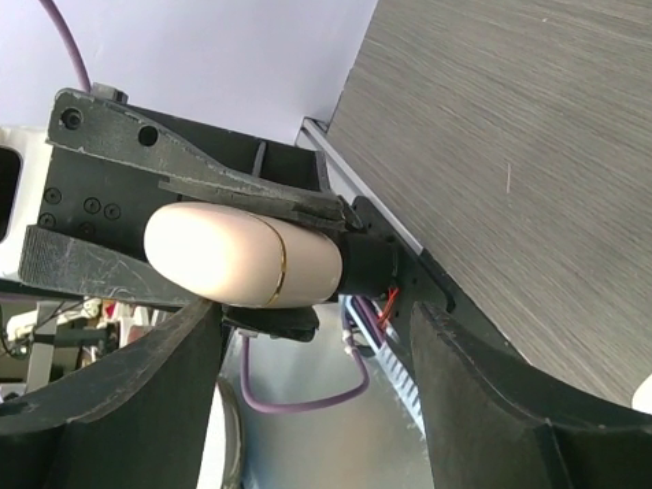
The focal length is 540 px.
The spot at (254,251) is at a depth of 12.5 centimetres.
Between the spot at (100,291) and the spot at (266,189), the greater distance from the camera belongs to the spot at (100,291).
The estimated distance from the spot at (266,189) to the spot at (647,382) is 26.2 centimetres.
The camera's distance to the spot at (647,382) comes out to 29.5 centimetres.
Going straight from the spot at (18,239) to the spot at (100,291) covers 5.1 centimetres.
The depth of the spot at (18,239) is 20.8 centimetres.
